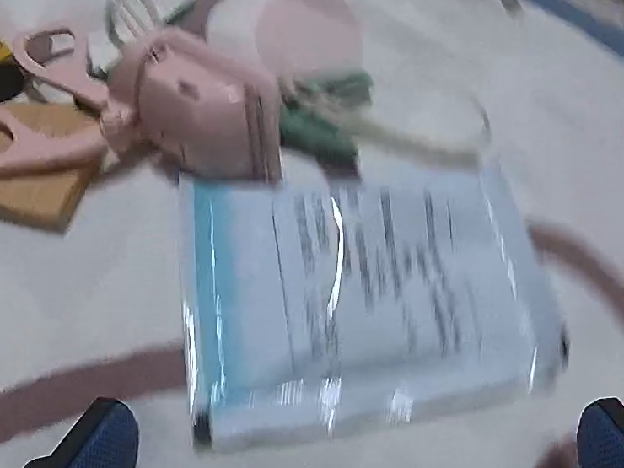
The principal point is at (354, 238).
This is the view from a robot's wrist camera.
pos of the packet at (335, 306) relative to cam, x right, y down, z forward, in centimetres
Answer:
(-0.6, 1.3, 12.7)
